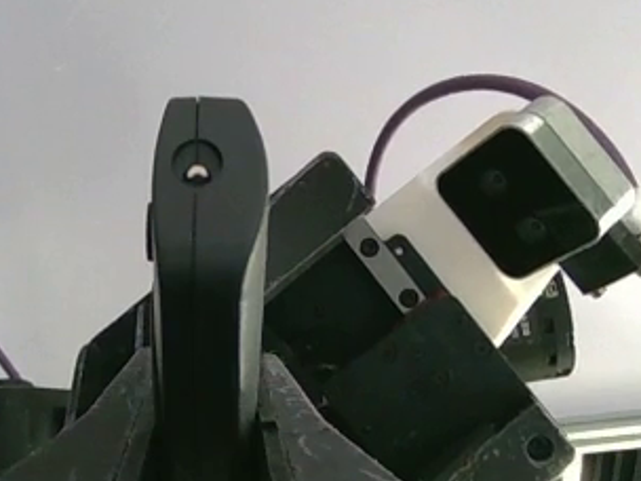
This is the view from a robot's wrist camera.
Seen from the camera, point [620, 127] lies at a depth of 32.8 inches.
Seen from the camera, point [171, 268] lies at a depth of 3.5 inches.
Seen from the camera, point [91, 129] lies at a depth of 29.2 inches.
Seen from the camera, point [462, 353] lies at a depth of 9.8 inches.
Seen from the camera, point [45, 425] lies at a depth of 18.6 inches.
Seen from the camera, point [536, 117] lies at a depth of 9.6 inches.
